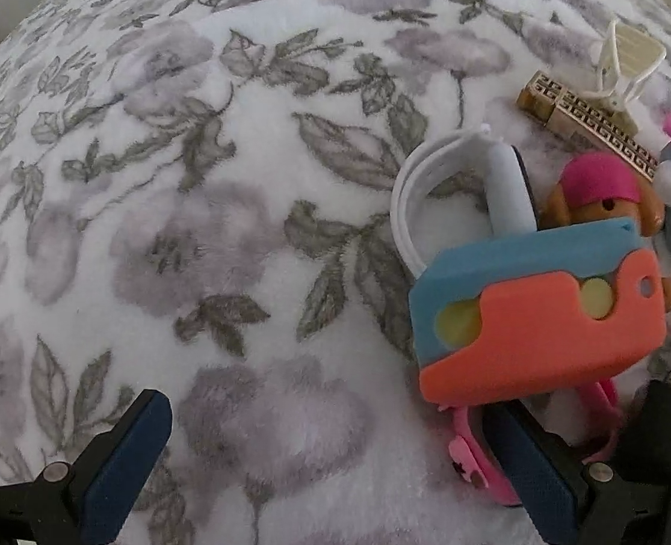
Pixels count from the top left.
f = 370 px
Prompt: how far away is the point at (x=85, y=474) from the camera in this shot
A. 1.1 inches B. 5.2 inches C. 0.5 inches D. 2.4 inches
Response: D.

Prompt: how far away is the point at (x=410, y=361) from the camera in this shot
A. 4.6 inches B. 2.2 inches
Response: A.

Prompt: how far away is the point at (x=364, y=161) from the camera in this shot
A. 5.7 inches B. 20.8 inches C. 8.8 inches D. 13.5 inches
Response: A.

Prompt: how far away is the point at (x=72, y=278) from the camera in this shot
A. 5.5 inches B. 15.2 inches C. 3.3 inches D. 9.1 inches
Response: A.

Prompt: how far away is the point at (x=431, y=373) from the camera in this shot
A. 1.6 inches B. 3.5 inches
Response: B.

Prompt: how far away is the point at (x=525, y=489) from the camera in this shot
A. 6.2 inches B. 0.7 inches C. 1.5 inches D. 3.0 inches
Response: D.

